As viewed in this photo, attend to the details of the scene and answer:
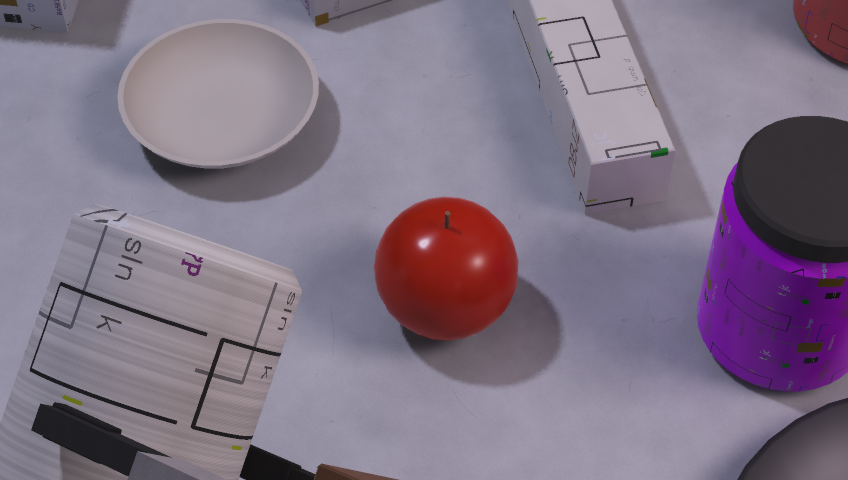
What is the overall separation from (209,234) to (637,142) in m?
0.22

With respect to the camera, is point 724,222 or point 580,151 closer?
point 724,222

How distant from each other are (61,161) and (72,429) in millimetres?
371

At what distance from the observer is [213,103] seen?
35.11 inches

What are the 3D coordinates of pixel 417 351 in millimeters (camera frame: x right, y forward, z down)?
(-3, 798, 54)

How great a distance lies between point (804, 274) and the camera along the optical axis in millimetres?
708

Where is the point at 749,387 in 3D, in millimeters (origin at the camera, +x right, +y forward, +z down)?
(155, 785, 70)

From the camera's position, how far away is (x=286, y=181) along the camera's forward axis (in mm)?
863

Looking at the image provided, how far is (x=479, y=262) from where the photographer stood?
0.76 meters

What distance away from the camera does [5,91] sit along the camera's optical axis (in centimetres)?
90.2

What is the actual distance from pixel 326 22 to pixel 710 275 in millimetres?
288

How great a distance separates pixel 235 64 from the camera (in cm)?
90.7

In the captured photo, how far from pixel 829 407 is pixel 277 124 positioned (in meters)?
0.32

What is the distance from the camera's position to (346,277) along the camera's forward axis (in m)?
0.82

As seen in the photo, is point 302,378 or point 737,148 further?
point 737,148

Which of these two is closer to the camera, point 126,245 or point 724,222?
point 126,245

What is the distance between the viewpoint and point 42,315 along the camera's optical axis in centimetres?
56.7
